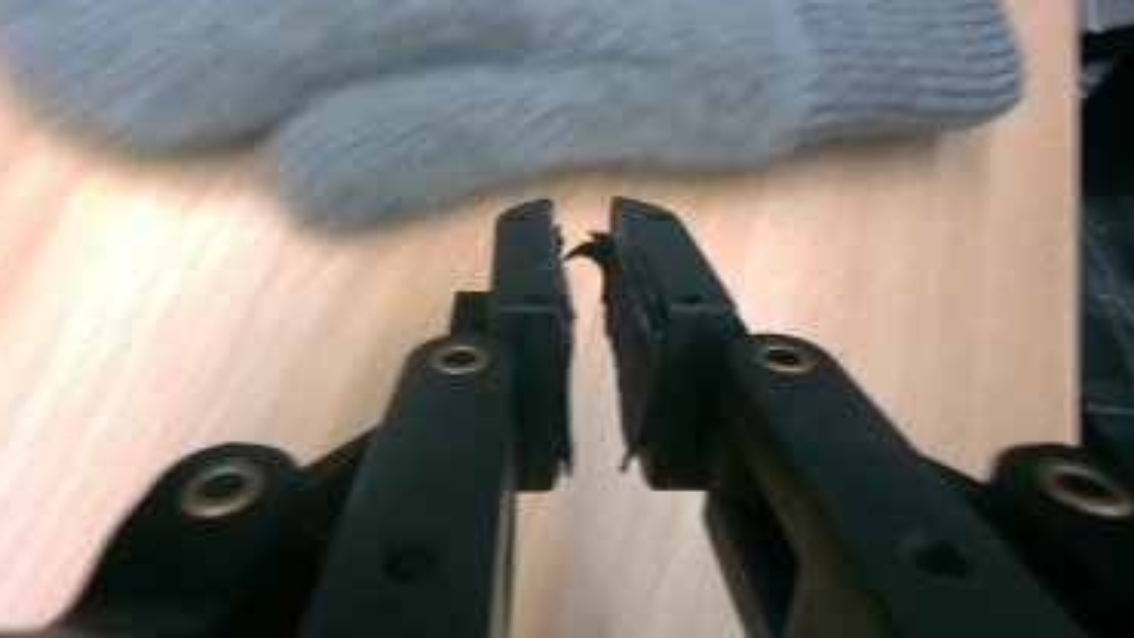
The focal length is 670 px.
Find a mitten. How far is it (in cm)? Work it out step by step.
Pixel: (501, 29)
Edge pixels: (1, 65), (1019, 65)
Apparent size = 1019 - 1 = 1018 px
Real size: about 23.0 cm
Distance from the camera = focal length * real size / apparent size = 670 * 23.0 / 1018 = 15.1 cm
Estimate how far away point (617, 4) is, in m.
0.143
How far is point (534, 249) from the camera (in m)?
0.095
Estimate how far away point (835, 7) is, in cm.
15.6
